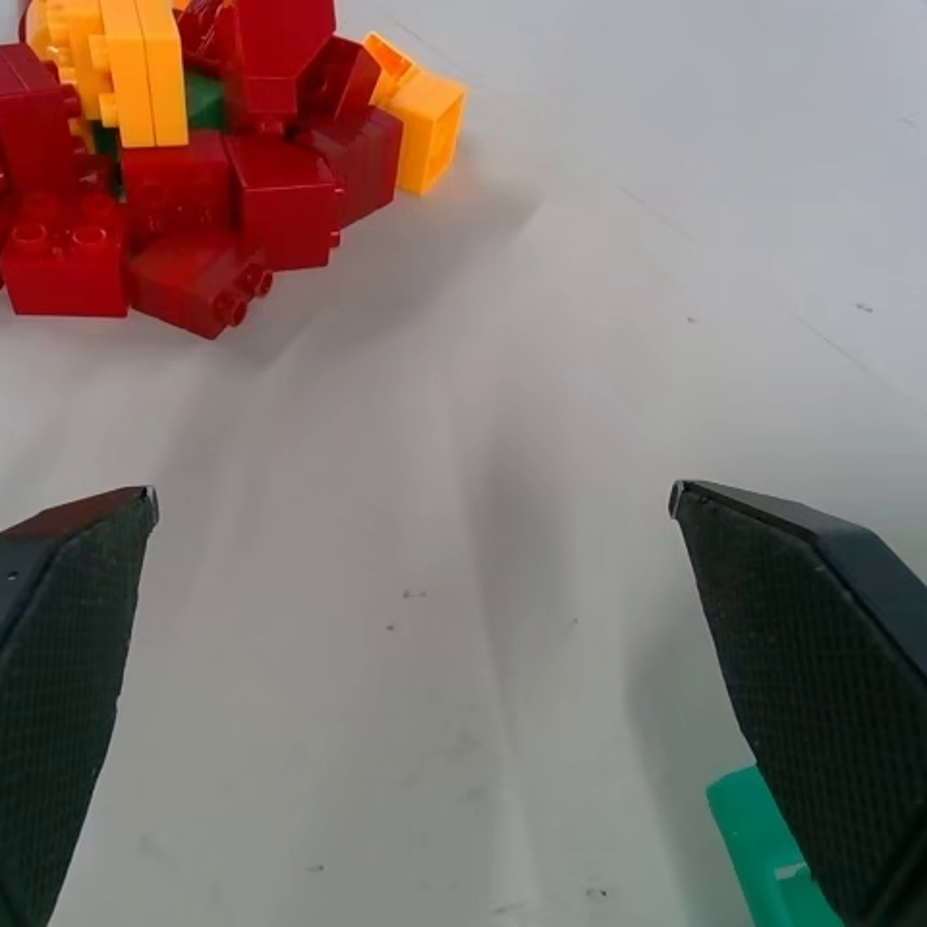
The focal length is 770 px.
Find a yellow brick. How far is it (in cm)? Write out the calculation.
Position in the image: (425, 101)
Edges: (405, 189), (430, 74)
Apparent size = √((430 - 405)² + (189 - 74)²) = 118 px
Real size ≈ 3.7 cm
Distance from the camera = focal length × real size / apparent size = 770 × 3.7 / 118 = 24.1 cm
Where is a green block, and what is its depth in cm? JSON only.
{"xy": [207, 114], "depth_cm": 21.5}
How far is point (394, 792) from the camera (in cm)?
14.3
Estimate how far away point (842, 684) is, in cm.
6.7
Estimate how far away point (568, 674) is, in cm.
16.2
